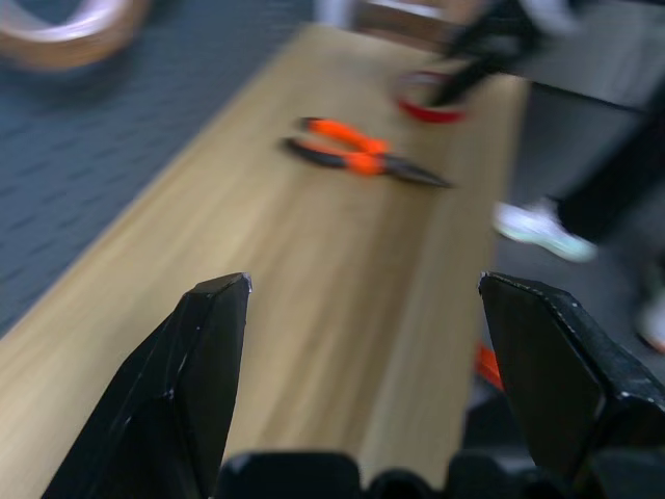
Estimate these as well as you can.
the pliers at [358, 156] z distance from camera ... 0.386 metres
pixel [52, 310] z distance from camera ... 0.301 metres
pixel [134, 245] z distance from camera ... 0.338 metres
pixel [190, 355] z distance from camera ... 0.067 metres
pixel [417, 295] z distance from camera ... 0.320 metres
pixel [15, 333] z distance from camera ... 0.288 metres
